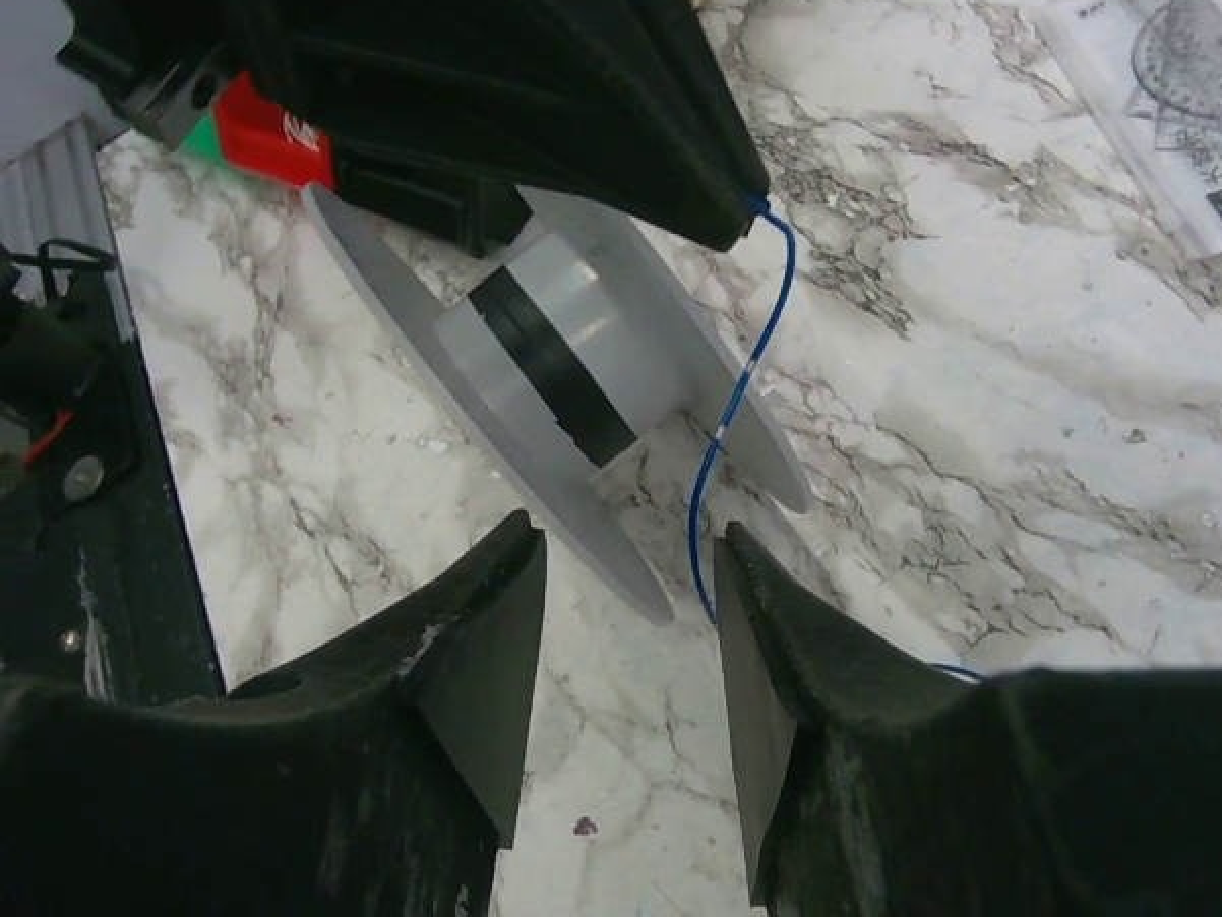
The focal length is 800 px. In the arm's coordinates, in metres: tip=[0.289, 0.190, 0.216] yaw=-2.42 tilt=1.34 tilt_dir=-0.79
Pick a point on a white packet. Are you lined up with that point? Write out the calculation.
White packet: at (1190, 102)
Where the gripper would land if it went straight down: (779, 698)
Error right in the image: about 0.220 m
Error up in the image: about 0.259 m
Image right, in the arm's axes = (cos(yaw), sin(yaw)) = (cos(-2.42), sin(-2.42)) = (-0.751, -0.661)
Image up, in the arm's axes = (-sin(yaw), cos(yaw)) = (0.661, -0.751)
Move = error right * image right + error up * image up = 0.220 * (-0.751, -0.661) + 0.259 * (0.661, -0.751) = (0.006, -0.340) m
Goal = tip + move = (0.289, 0.190) + (0.006, -0.340) = (0.295, -0.150) m
Length of the move = sqrt(0.006^2 + (-0.340)^2) = 0.340 m
Lined up (within 0.02 m)? 0.340 >= 0.02, so no
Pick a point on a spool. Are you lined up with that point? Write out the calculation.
Spool: at (580, 346)
Where the gripper would land if it went straight down: (779, 698)
Error right in the image: about -0.038 m
Error up in the image: about 0.093 m
Image right, in the arm's axes = (cos(yaw), sin(yaw)) = (cos(-2.42), sin(-2.42)) = (-0.751, -0.661)
Image up, in the arm's axes = (-sin(yaw), cos(yaw)) = (0.661, -0.751)
Move = error right * image right + error up * image up = -0.038 * (-0.751, -0.661) + 0.093 * (0.661, -0.751) = (0.090, -0.045) m
Goal = tip + move = (0.289, 0.190) + (0.090, -0.045) = (0.379, 0.145) m
Length of the move = sqrt(0.090^2 + (-0.045)^2) = 0.101 m
Lined up (within 0.02 m)? 0.101 >= 0.02, so no
